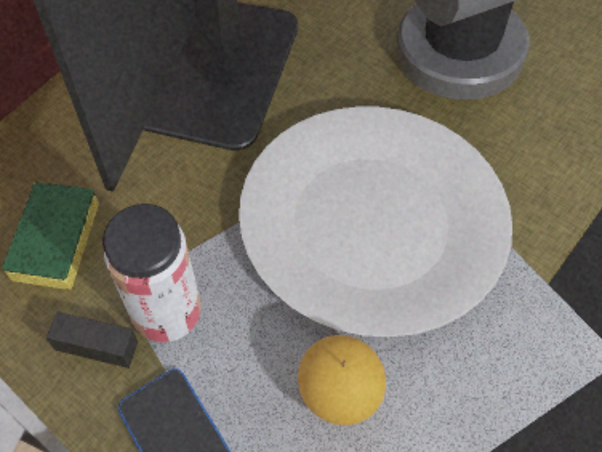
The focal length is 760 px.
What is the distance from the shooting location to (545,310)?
0.765m

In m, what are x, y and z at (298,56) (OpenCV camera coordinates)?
(-0.002, -0.205, 0.924)

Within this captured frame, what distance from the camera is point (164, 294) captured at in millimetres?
650

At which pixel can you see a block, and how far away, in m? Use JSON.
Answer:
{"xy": [93, 339], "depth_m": 0.707}

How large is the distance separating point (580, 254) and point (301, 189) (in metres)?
1.078

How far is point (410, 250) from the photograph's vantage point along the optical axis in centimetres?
79.0

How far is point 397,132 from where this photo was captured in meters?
0.848

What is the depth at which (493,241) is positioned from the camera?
0.779 metres

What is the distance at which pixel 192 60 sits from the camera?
90.9 cm

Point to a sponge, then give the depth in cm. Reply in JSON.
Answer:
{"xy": [52, 236], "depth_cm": 76.5}

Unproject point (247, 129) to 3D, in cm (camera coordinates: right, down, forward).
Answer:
(-6.0, -10.9, 85.7)

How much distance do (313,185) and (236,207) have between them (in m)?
0.085

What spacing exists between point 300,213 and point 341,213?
0.043 meters

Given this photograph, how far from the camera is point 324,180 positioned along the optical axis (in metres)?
0.830

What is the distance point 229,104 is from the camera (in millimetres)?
874
